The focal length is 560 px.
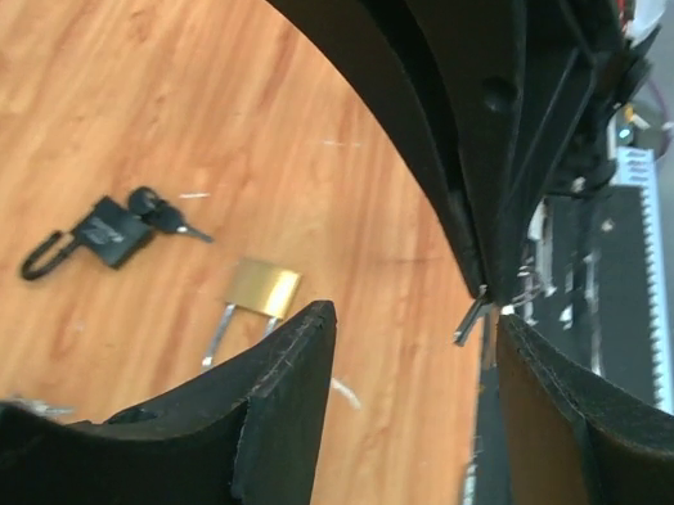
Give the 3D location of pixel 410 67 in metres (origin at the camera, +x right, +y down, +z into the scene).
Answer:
(0.016, -0.041, 0.120)

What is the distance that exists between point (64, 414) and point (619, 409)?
499 mm

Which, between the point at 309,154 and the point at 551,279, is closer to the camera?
the point at 551,279

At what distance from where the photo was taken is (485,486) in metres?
0.431

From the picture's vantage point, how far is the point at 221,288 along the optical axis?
1.730 feet

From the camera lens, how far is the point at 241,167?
0.587 metres

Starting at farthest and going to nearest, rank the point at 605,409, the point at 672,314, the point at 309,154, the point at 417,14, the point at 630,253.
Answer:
the point at 309,154, the point at 630,253, the point at 672,314, the point at 417,14, the point at 605,409

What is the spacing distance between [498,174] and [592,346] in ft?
1.303

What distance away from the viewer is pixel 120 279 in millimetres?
540

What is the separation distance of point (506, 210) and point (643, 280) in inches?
16.70

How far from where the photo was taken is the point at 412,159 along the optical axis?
0.143 metres

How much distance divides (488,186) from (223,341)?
0.403 metres

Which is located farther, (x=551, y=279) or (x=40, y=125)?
(x=40, y=125)

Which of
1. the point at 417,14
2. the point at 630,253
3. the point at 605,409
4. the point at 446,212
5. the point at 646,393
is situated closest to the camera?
the point at 605,409

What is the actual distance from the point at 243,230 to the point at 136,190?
4.19 inches

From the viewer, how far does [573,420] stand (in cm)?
7.4

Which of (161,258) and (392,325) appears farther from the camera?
(161,258)

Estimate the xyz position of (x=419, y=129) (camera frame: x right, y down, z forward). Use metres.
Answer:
(0.020, -0.030, 0.133)

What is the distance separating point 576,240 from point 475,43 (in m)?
0.461

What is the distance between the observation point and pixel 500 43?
0.336 feet

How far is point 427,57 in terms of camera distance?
124 millimetres

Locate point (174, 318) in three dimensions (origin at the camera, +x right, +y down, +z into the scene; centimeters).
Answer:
(-14.2, 5.8, 51.8)

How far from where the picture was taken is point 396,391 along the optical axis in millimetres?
470
